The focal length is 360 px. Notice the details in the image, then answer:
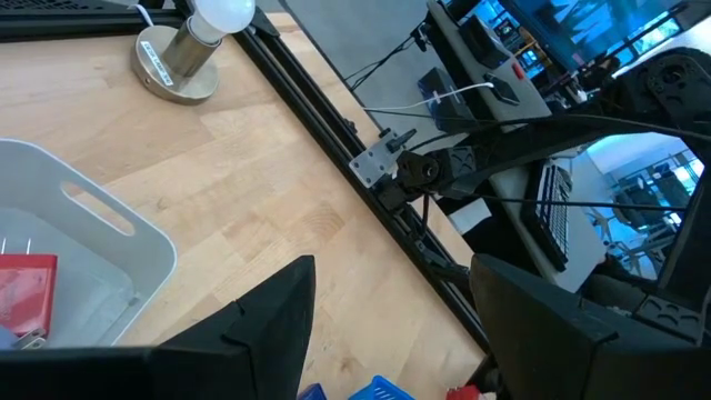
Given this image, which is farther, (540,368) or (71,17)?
(71,17)

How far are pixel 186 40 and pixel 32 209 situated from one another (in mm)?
224

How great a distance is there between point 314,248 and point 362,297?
0.09 metres

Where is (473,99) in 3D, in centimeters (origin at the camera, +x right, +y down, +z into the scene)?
(27.4, -24.7, 84.9)

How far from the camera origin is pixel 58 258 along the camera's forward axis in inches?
11.09

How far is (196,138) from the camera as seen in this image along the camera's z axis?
0.42 meters

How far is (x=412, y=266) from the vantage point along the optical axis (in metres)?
0.58

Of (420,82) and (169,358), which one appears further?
(420,82)

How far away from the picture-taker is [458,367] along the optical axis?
54.3 cm

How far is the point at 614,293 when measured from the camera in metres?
1.40

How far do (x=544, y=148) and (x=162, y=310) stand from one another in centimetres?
43.9

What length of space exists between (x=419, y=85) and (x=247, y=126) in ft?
9.88

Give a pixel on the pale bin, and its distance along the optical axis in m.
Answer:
(78,267), 0.287 m

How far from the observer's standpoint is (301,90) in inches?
23.42

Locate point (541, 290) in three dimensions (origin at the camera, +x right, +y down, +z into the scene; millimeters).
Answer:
(40, 19, 78)

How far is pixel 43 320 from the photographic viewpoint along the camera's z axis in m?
0.24

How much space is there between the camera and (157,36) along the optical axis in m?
0.42

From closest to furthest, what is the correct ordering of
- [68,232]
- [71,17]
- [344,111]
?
[68,232], [71,17], [344,111]
